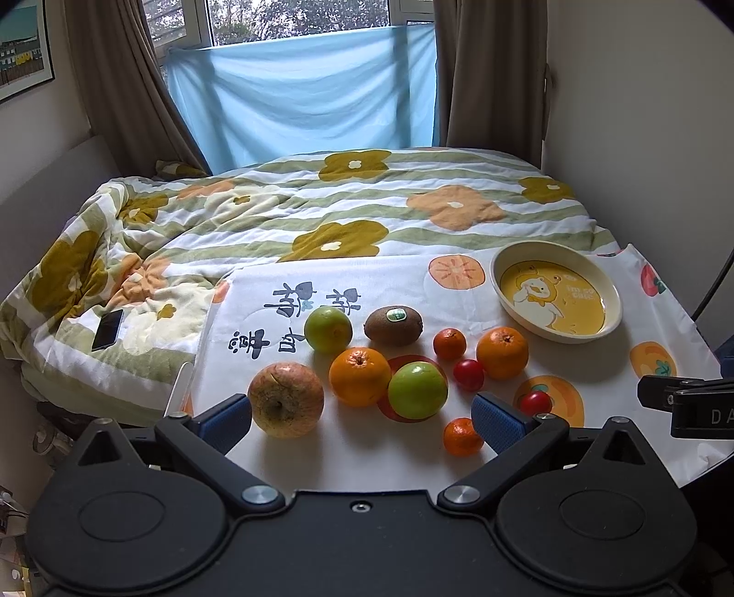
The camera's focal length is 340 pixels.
Q1. Work out how far point <469, 69> is from the camera's viewpoint.
A1. ~44.8 inches

Q2. Kindly provide the distance between point <284, 161> and point <353, 178>.
A2. ~13.6 inches

Q3. What's the z-distance of point <351, 338> from the camera?
A3. ~15.1 inches

Q4. From the camera, how far is point <457, 181>?
A4. ~42.5 inches

Q5. Camera distance of point <353, 178>?
A5. ~45.2 inches

Q6. Estimate the camera's range to point <521, 446>.
A6. ~3.1 inches

